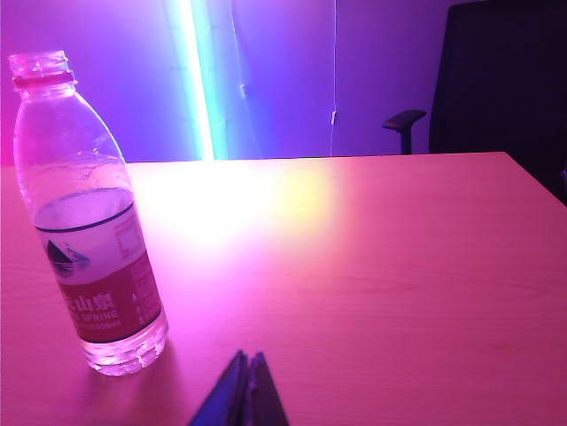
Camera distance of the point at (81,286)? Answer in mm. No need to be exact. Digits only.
267
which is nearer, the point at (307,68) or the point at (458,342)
point at (458,342)
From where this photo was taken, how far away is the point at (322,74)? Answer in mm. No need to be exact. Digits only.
1753
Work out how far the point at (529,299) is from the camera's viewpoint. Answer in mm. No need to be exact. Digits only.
352
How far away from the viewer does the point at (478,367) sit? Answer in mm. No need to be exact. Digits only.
290
